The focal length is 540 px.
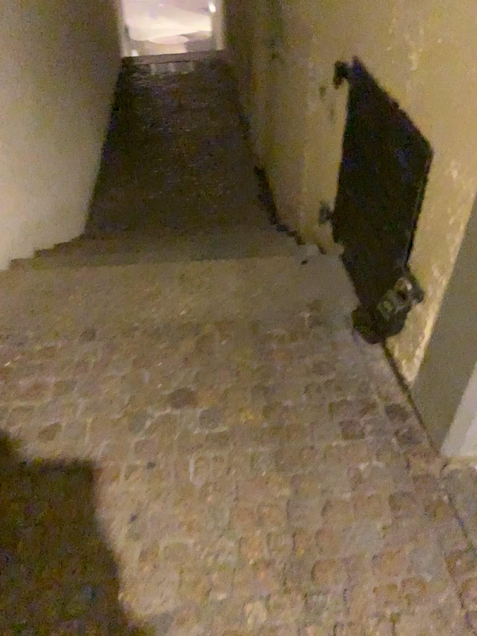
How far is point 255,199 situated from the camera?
158 inches

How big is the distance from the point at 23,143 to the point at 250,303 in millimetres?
1462

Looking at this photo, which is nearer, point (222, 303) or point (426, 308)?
point (426, 308)

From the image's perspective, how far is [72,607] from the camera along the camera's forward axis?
44.9 inches

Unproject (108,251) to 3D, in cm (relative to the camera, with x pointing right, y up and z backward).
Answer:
(-53, 27, -222)

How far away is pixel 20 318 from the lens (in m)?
1.80

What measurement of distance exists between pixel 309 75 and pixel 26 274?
1424 mm

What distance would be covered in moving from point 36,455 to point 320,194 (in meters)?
1.56

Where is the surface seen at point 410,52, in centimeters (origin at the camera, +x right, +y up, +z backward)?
(42, 65, -131)

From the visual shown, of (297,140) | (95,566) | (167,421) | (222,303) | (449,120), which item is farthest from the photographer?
(297,140)

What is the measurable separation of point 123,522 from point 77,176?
2.82 m

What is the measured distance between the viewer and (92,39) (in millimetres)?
4539

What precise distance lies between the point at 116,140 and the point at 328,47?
10.8ft

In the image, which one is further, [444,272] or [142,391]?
[142,391]

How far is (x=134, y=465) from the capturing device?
1.38 metres

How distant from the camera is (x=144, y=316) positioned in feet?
5.86

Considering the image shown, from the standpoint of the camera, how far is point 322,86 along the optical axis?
6.96ft

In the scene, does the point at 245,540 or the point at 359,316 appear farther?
the point at 359,316

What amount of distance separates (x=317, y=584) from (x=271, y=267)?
1.10 metres

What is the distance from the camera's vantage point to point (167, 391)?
5.08ft

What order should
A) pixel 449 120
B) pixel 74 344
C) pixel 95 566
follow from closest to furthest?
pixel 449 120 → pixel 95 566 → pixel 74 344

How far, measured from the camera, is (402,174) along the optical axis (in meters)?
1.42

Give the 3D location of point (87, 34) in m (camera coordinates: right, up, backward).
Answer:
(-1.21, 2.27, -4.32)
